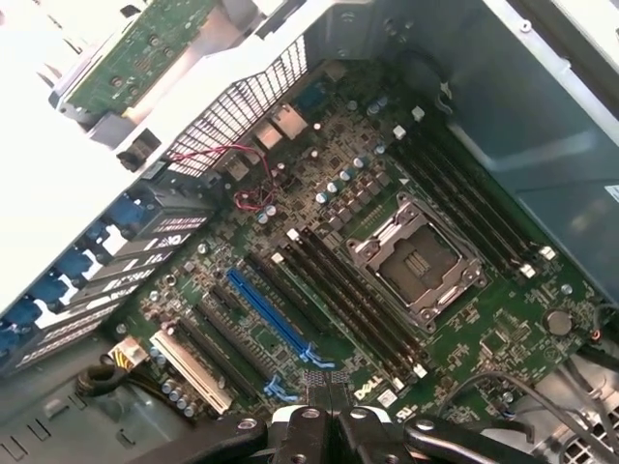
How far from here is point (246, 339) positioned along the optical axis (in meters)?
0.326

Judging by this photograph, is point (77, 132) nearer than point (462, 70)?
No

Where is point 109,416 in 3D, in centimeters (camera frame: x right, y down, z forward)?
(-14.6, 13.2, 27.7)

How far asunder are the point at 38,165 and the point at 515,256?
41.6 centimetres

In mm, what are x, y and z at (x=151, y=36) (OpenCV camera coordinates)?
(-113, -145, 272)

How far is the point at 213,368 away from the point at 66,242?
0.639 ft

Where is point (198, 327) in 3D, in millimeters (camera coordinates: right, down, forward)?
(-95, 78, 327)

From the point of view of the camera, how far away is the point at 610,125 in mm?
161

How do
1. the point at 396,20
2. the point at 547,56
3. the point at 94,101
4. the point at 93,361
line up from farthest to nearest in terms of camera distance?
the point at 93,361
the point at 94,101
the point at 396,20
the point at 547,56

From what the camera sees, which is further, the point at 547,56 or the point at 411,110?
the point at 411,110

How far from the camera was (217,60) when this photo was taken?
0.544 ft

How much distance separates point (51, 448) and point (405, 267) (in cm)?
27.1

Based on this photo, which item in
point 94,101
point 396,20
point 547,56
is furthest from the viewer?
point 94,101

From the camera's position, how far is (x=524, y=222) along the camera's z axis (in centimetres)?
30.9

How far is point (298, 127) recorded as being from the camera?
0.938 ft

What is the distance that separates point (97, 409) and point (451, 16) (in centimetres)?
34.0

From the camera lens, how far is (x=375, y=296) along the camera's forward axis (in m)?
0.318

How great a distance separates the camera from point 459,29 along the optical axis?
201mm

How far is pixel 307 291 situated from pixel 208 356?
102mm

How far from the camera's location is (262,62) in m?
0.178

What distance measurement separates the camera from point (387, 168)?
31.3cm

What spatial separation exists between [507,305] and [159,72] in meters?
0.346
